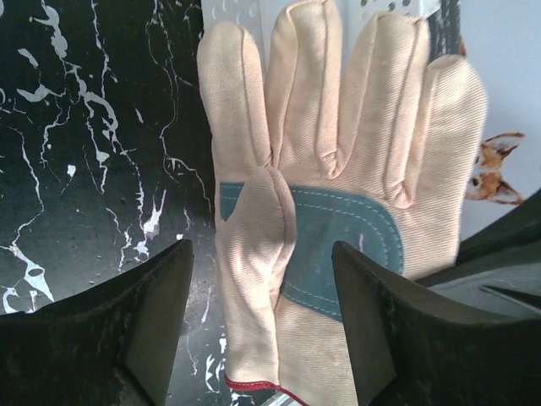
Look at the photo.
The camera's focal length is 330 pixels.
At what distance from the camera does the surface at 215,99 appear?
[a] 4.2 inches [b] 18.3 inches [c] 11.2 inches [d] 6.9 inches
[d] 6.9 inches
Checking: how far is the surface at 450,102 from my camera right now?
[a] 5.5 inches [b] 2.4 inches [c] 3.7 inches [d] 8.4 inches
[a] 5.5 inches
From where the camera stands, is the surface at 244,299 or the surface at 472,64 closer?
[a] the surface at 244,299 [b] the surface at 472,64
[a] the surface at 244,299
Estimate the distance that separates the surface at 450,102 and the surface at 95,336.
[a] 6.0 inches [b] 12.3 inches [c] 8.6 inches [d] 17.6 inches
[a] 6.0 inches
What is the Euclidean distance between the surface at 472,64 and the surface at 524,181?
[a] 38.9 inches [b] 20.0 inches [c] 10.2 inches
[c] 10.2 inches
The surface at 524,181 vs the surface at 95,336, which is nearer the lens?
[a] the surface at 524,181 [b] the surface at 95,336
[b] the surface at 95,336
